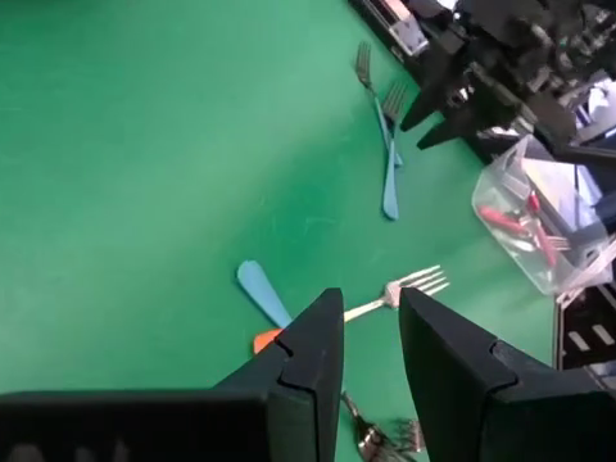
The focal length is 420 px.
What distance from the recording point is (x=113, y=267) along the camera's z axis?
0.241m

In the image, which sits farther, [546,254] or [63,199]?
[546,254]

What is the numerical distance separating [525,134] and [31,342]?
0.618m

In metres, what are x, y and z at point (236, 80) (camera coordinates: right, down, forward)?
(-0.062, -0.133, 0.372)

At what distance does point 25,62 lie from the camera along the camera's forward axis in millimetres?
266

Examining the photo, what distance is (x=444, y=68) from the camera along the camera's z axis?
342 millimetres

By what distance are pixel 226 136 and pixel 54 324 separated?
7.21 inches

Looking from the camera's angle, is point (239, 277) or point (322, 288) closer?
point (239, 277)

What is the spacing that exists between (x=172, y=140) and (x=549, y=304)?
1.693 feet

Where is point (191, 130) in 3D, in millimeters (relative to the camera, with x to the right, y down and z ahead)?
(-87, -76, 318)

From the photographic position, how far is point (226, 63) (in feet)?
1.228

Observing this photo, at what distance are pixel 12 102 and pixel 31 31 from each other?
6.0cm

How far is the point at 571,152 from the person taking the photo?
538 millimetres

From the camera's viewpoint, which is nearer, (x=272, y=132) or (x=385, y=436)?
(x=385, y=436)

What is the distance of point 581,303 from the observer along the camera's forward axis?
65.3 centimetres

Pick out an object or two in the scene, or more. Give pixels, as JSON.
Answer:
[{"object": "orange-handled fork", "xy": [397, 293]}]

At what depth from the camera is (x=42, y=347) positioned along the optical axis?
0.205 meters

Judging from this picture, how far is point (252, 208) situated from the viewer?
1.047 ft
